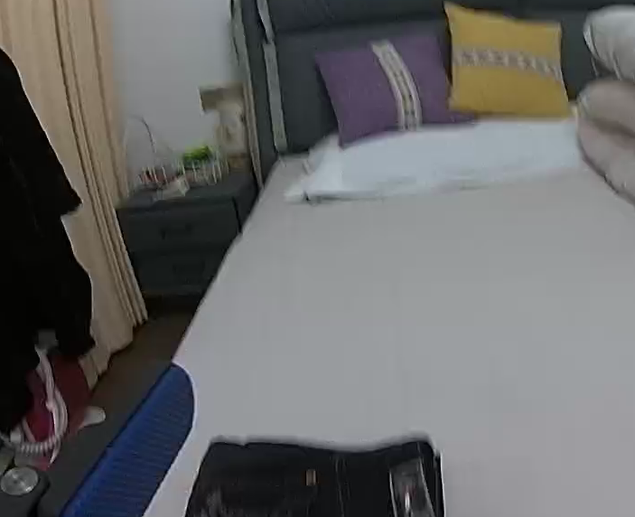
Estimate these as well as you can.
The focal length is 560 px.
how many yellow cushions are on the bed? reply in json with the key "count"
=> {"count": 1}
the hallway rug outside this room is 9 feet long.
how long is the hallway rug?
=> the hallway rug is 9 feet long.
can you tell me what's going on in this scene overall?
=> it's a bedroom with a big bed covered in a pale sheet, with colorful cushions by a dark padded headboard and some folded bedding off to the right. next to the bed there's a dark nightstand with some small items on it and a long beige curtain. dark clothing hangs at the left, and something black is lying at the near end of the bed.
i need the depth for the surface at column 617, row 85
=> 1.20 m
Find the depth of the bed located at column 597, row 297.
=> 0.83 m
